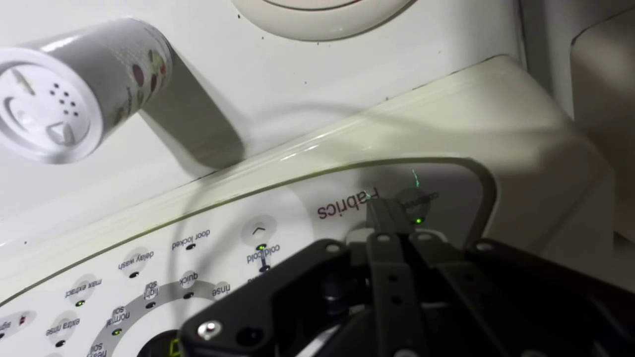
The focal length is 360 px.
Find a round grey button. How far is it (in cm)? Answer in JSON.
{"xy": [259, 228], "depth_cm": 19.5}
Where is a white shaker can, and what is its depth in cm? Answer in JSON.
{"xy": [82, 76], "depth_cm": 12.0}
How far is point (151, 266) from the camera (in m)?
0.204
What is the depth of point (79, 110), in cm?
12.4
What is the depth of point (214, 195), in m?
0.220
